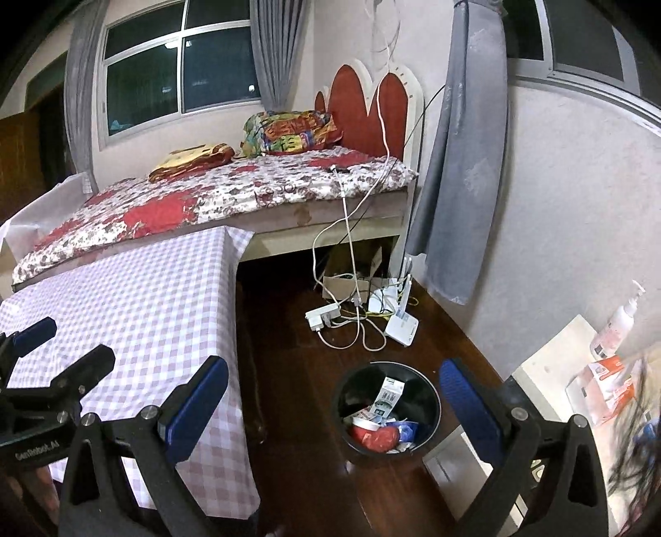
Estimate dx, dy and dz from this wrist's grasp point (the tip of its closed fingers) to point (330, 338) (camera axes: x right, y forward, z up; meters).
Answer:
(-0.013, 0.815, -0.169)

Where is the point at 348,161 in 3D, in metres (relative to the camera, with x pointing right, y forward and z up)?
(0.064, 1.042, 0.551)

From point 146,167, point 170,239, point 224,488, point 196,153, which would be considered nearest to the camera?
point 224,488

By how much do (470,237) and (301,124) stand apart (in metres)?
1.311

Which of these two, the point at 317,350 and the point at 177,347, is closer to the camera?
the point at 177,347

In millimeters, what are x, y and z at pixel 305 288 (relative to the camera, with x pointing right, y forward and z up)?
(-134, 1177, -20)

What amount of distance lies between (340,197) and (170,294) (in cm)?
62.2

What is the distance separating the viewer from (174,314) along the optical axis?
41.5 centimetres

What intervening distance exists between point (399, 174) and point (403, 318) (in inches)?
22.04

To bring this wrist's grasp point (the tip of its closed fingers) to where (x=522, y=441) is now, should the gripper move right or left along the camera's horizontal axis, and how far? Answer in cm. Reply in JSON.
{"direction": "right", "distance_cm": 5.5}

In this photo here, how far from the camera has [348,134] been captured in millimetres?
1298

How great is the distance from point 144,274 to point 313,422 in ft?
2.087

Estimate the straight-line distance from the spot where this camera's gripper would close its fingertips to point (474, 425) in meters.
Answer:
0.078

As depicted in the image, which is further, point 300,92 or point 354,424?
point 300,92

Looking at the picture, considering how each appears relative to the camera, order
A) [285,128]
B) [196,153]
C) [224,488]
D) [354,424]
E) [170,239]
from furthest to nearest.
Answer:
1. [285,128]
2. [196,153]
3. [170,239]
4. [354,424]
5. [224,488]

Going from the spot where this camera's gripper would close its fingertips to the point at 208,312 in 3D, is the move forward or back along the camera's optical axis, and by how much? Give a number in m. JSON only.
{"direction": "forward", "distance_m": 0.287}

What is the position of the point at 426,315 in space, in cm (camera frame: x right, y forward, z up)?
(39.5, 103.2, -13.6)

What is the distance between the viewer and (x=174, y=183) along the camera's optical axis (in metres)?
0.972

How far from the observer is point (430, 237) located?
2.451 feet

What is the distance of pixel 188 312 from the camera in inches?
16.49

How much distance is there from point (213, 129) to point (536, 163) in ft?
7.627

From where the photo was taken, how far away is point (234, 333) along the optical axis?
18.10 inches

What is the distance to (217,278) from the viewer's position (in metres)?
0.505

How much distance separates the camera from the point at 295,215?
2.759 ft

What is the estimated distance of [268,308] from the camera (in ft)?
3.494

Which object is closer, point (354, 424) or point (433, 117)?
point (354, 424)

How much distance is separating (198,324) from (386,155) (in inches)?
38.75
